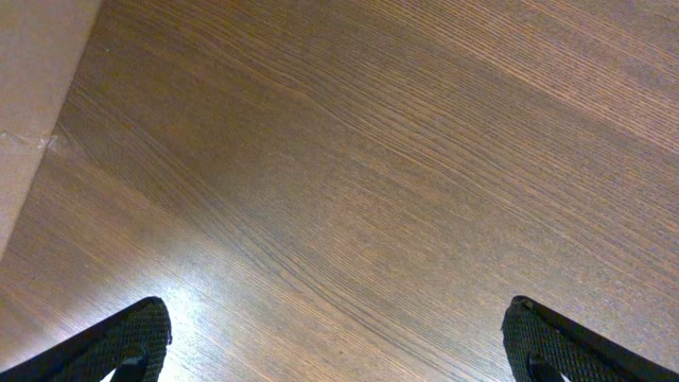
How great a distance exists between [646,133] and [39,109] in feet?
2.009

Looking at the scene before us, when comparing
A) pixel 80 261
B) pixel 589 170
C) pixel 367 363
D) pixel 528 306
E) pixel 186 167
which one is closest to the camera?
pixel 528 306

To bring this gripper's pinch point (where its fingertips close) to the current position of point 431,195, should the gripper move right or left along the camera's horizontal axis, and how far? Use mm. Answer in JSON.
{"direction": "right", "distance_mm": 85}

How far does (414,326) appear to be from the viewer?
12.99 inches

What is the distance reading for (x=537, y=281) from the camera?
0.306m

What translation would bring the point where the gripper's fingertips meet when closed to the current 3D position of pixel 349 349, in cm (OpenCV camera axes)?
(1.0, 12.4, 24.8)

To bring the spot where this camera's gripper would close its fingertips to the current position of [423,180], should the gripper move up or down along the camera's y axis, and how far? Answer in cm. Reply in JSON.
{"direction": "up", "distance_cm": 4.4}

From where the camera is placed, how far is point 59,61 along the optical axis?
15.10 inches

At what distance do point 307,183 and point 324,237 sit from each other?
2.23 inches

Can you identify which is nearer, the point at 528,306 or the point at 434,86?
the point at 528,306

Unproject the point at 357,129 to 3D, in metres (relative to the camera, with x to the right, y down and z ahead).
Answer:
(0.016, -0.060, 0.334)

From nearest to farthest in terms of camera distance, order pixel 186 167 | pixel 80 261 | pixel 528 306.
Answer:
1. pixel 528 306
2. pixel 186 167
3. pixel 80 261

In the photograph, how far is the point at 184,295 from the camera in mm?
380

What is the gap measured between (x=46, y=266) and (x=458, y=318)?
484 mm

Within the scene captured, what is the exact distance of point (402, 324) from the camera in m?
0.332

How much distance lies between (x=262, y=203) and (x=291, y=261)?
6.7 centimetres

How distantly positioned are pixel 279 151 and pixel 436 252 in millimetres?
183

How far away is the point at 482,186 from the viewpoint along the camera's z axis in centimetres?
31.3

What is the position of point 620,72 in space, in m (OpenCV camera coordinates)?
(0.235, -0.101, 0.287)

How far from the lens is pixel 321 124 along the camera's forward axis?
34.1 cm

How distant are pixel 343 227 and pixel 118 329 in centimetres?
27.1

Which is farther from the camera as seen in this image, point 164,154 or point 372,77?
point 164,154

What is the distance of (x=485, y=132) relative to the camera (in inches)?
12.22

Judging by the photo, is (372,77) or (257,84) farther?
(257,84)

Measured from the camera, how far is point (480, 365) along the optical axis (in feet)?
1.046

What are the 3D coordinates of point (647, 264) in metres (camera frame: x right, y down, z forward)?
(0.260, 0.061, 0.288)

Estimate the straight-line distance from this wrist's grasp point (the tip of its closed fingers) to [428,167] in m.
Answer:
0.248
